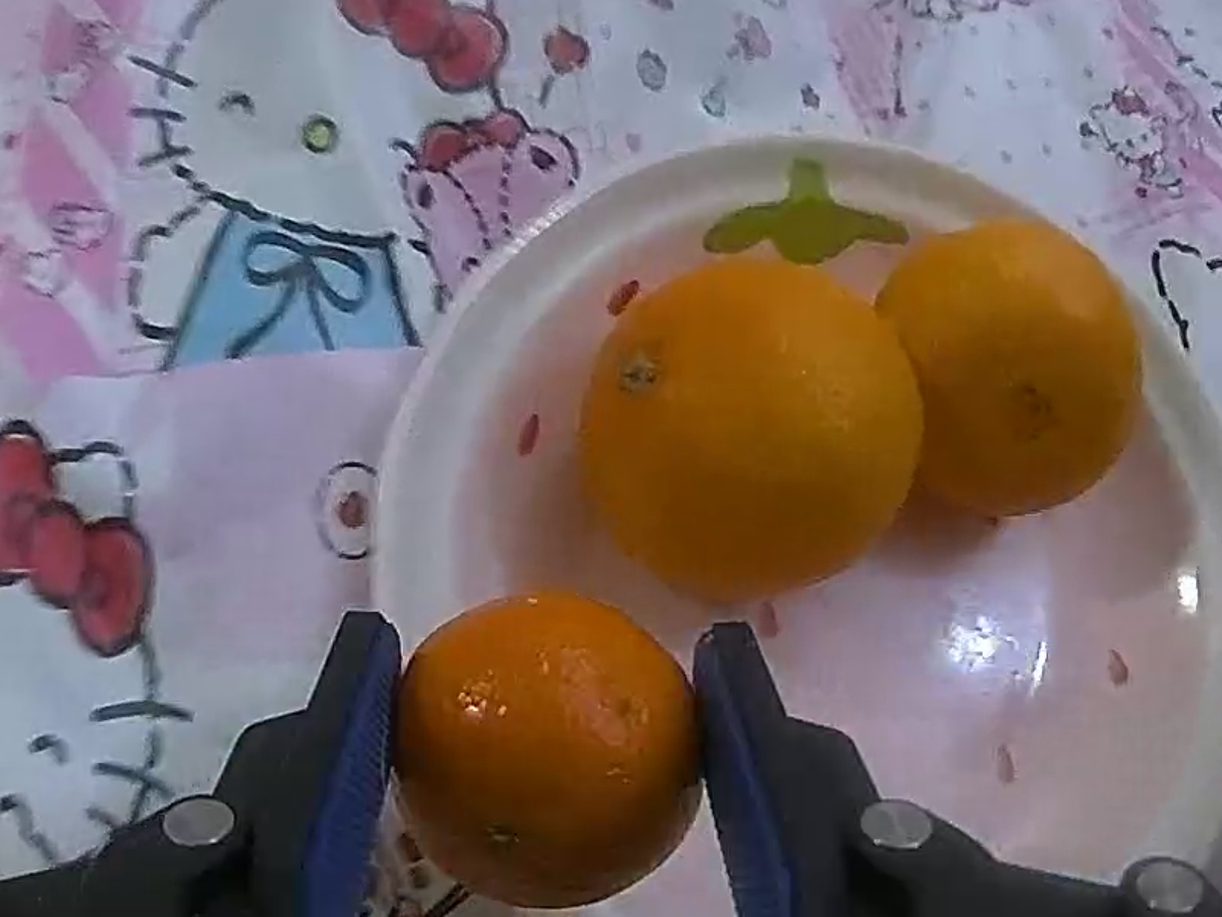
> Which way along the image's horizontal axis does the white plate at (1050,679) need to go to meet the orange at (752,403)? Reply with left or right.
left
> Is the orange at (752,403) less than 11cm wide?
yep
> To bring the white plate at (1050,679) over to the orange at (752,403), does the robot need to move it down or up in the image?
up
